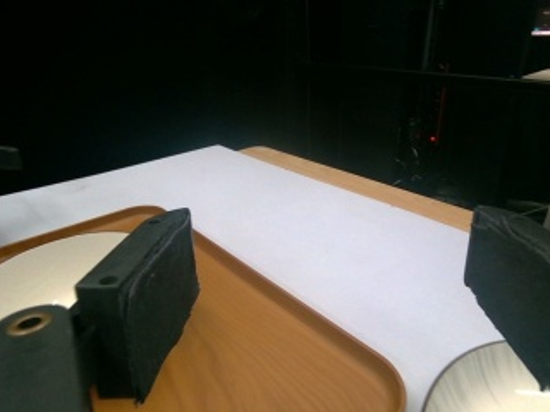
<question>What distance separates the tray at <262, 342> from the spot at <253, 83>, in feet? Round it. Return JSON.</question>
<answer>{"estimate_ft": 4}</answer>
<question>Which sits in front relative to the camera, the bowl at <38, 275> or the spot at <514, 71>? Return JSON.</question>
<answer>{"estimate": "bowl at <38, 275>"}</answer>
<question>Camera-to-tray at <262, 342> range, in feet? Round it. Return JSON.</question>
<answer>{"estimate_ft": 1}</answer>
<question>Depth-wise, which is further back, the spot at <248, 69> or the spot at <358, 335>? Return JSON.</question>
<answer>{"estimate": "spot at <248, 69>"}</answer>
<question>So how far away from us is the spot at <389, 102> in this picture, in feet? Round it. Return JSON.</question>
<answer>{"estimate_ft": 5}</answer>
